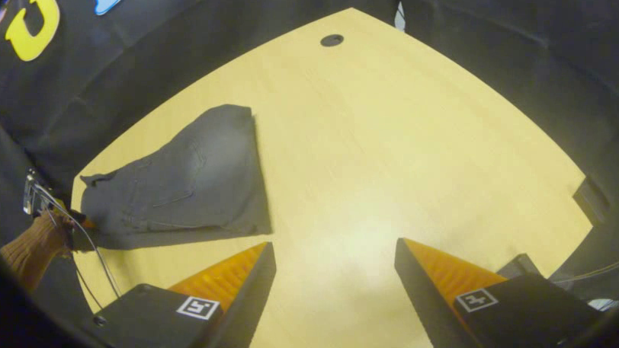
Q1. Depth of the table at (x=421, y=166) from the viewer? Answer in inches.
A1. roughly 9.1 in

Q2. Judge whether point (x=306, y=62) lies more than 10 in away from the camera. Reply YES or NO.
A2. YES

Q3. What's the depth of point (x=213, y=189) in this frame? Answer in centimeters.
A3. roughly 25.0 cm

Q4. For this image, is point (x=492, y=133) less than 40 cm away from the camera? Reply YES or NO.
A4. YES

